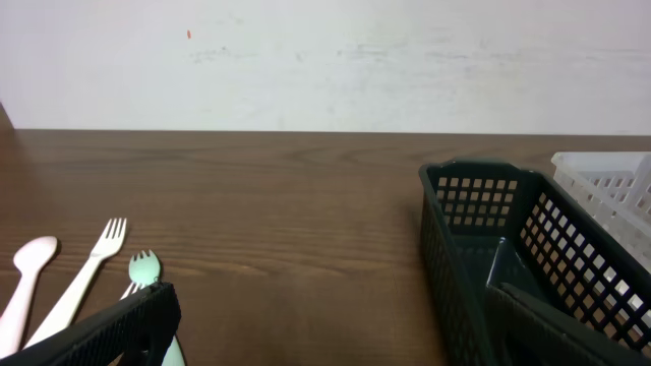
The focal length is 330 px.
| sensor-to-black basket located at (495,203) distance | 13.9 in |
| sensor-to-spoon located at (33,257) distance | 12.9 in |
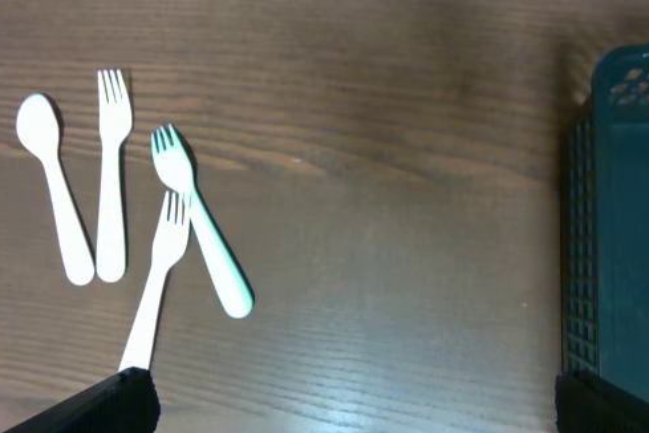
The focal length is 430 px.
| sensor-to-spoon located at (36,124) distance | 13.6 in |
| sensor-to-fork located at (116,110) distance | 13.4 in |
